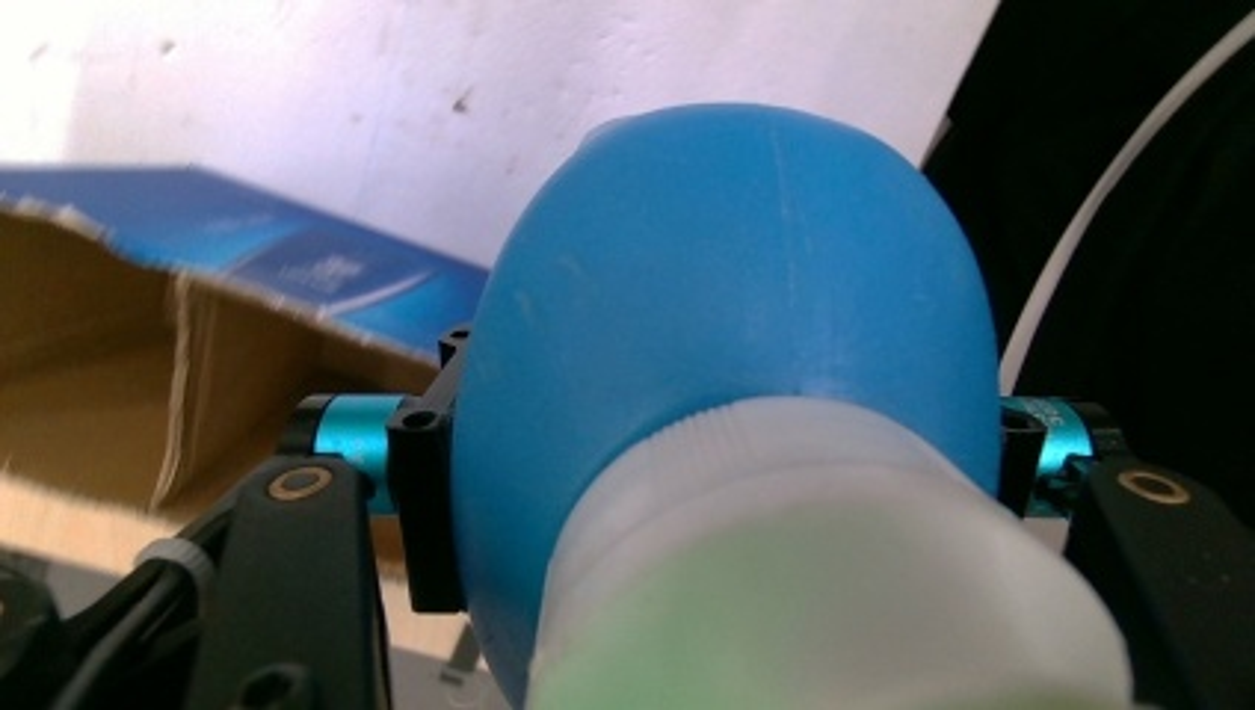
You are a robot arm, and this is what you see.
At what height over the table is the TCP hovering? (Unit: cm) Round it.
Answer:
27
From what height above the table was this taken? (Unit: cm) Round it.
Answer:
38
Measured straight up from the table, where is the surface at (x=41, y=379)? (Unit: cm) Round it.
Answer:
11
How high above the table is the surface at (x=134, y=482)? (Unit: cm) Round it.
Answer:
14
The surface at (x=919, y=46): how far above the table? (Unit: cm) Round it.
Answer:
0
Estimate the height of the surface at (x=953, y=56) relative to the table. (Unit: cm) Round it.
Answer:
0
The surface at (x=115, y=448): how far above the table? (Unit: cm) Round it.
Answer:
13
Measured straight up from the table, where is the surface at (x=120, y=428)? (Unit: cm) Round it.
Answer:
12
